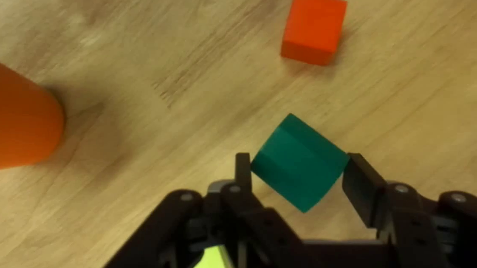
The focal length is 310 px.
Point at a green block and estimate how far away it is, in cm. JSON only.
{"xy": [301, 167], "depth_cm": 15.9}
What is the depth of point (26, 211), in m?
0.220
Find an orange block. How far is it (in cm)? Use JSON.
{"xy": [314, 27], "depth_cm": 18.5}
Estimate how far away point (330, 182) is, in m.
0.157
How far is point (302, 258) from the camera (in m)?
0.079
